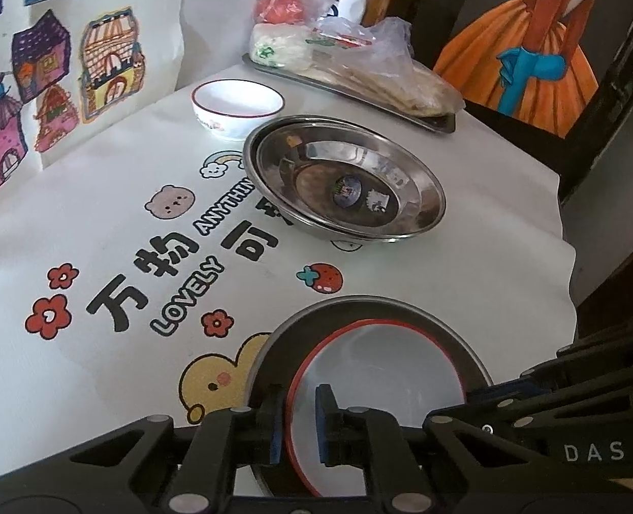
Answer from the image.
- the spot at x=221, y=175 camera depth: 12.3 in.
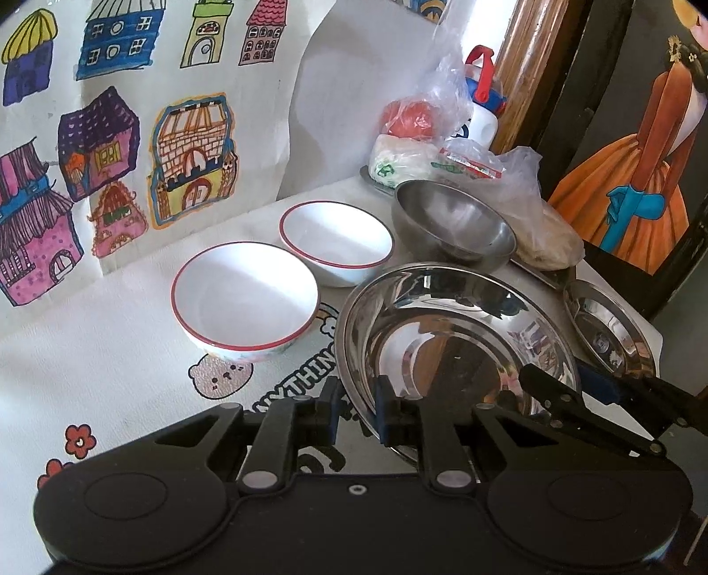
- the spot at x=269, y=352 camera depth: 6.7 in.
